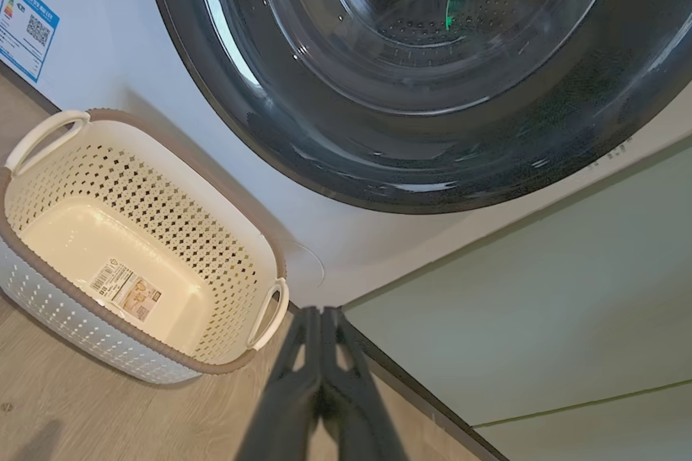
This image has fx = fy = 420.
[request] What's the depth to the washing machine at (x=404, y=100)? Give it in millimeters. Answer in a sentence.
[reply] The distance from the camera to the washing machine at (x=404, y=100) is 422 millimeters.
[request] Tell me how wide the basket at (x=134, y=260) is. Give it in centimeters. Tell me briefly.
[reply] The basket at (x=134, y=260) is roughly 29.9 centimeters across.
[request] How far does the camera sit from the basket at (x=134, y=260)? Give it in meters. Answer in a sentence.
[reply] The range from the camera to the basket at (x=134, y=260) is 0.562 meters.
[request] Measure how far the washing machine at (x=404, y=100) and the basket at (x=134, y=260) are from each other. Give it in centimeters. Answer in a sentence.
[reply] A straight line from the washing machine at (x=404, y=100) to the basket at (x=134, y=260) would be 40.3 centimeters long.
